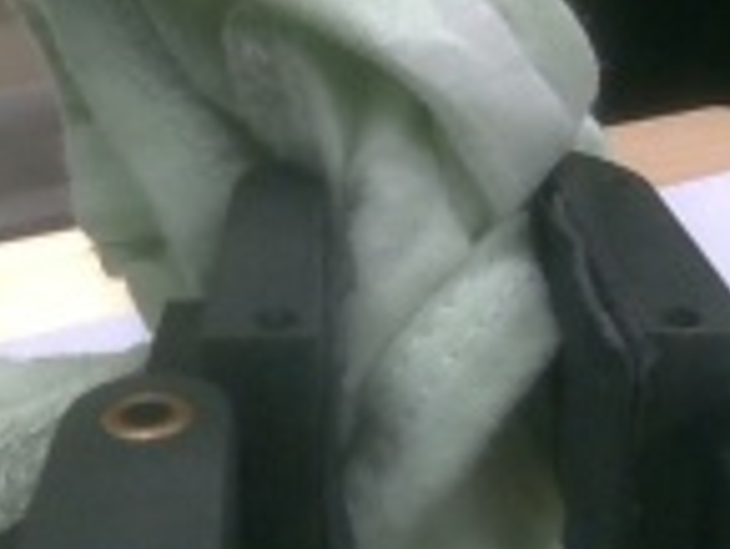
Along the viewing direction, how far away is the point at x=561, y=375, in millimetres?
92mm from the camera.
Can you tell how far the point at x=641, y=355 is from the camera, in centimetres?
7.6cm.
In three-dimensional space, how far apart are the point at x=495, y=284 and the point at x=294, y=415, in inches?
Somewhere around 1.0in.
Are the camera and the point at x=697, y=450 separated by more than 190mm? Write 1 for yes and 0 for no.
0
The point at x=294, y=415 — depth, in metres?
Roughly 0.076m from the viewpoint.
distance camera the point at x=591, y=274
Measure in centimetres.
The point at x=591, y=274 sits about 8.7cm away.
